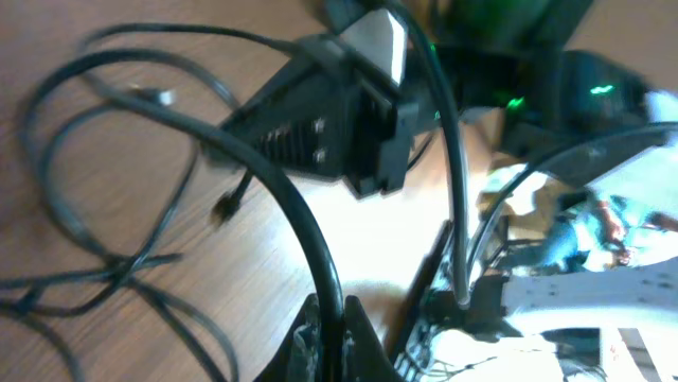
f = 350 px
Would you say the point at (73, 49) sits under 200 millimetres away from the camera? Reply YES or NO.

NO

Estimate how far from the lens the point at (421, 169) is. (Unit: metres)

0.670

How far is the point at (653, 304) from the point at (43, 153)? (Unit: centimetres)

58.5

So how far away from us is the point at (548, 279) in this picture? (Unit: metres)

0.434

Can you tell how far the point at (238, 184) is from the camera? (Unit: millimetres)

403

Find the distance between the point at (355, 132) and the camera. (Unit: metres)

0.195

